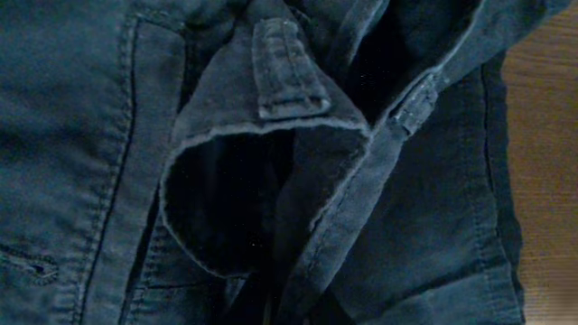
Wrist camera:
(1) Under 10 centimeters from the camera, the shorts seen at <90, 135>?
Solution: nope
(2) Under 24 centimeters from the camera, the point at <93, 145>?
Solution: yep
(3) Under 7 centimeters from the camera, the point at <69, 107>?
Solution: nope
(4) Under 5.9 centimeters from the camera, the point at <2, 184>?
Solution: nope
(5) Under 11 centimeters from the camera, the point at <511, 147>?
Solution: nope
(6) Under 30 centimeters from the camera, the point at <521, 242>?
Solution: yep
